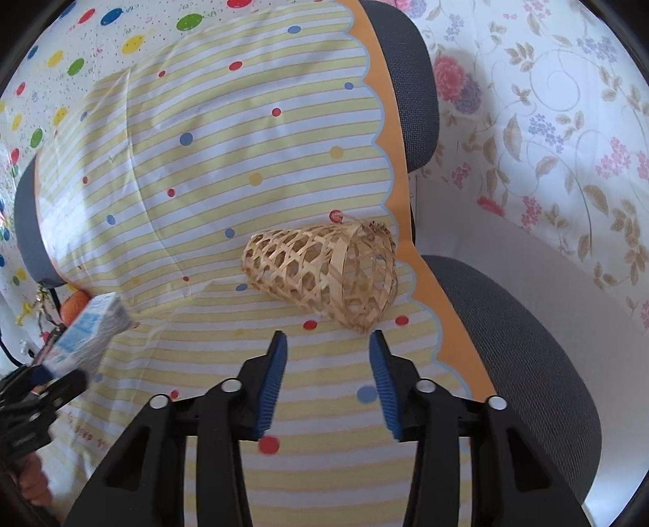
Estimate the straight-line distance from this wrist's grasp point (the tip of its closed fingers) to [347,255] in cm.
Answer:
5.8

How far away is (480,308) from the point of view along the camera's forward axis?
7.46 inches

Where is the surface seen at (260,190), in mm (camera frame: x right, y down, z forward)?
(-71, -92, 251)

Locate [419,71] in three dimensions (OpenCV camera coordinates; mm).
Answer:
(102, -228, 194)

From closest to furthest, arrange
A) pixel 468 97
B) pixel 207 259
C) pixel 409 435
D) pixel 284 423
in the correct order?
pixel 409 435 < pixel 284 423 < pixel 207 259 < pixel 468 97

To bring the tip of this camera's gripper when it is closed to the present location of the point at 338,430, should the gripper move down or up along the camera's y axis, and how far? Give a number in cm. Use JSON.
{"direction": "down", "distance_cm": 6.5}

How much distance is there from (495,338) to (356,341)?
0.116m

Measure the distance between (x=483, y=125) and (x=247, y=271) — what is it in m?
0.486

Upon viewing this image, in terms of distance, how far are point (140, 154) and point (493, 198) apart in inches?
22.97

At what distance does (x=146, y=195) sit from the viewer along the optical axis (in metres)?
0.217

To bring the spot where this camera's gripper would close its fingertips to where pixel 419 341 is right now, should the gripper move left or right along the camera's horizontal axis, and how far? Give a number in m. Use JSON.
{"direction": "right", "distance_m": 0.072}

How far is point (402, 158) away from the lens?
9.49 inches

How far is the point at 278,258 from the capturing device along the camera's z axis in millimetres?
204

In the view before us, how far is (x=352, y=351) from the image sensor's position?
0.194m

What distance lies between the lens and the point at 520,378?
0.129 m

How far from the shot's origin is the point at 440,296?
215 millimetres

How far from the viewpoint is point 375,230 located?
0.182 m

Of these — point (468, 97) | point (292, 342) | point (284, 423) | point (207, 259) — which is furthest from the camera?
point (468, 97)

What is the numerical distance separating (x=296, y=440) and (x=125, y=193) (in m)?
0.303

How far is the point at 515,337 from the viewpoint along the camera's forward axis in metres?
0.156

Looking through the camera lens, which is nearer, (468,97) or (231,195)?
(231,195)

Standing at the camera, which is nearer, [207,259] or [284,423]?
[284,423]

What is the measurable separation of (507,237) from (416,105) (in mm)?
348

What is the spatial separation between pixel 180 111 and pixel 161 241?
0.155m

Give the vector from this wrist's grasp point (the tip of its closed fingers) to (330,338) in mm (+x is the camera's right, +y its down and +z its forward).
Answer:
(2, 16, 80)

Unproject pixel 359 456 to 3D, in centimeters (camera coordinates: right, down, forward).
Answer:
(2.0, 11.1, 12.5)
